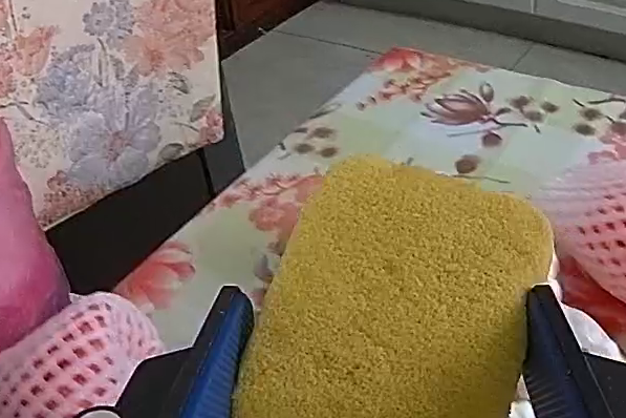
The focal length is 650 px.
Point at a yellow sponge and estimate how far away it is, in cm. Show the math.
Position in the image: (383, 359)
Endpoints: (266, 297), (516, 379)
Apparent size = √((516 − 266)² + (379 − 297)²) = 263 px
Physical size ≈ 4.7 cm
Depth = focal length × physical size ÷ apparent size = 650 × 4.7 ÷ 263 = 11.6 cm
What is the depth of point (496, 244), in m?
0.120
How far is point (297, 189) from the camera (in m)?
0.419
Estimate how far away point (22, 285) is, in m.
0.334
